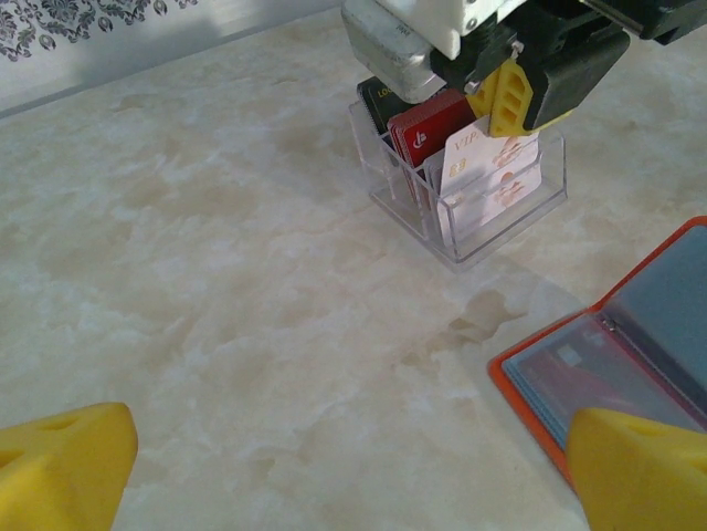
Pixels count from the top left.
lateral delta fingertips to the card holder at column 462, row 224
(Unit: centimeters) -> right by 7.1
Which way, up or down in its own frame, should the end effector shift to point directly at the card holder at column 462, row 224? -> down
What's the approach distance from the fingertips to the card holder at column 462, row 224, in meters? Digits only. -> 0.190
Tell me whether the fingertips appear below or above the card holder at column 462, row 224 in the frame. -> below
